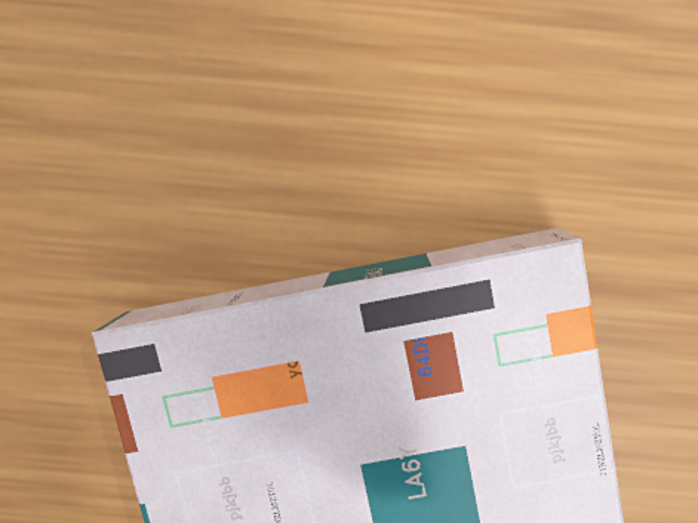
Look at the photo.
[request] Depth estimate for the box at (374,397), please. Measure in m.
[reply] 0.147m
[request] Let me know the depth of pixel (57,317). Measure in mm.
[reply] 171mm
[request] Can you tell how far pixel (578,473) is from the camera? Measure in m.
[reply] 0.147m
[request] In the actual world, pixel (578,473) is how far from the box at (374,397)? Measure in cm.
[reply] 5.0cm
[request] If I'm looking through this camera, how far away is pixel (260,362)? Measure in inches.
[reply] 5.8in
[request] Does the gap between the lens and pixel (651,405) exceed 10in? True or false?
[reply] false
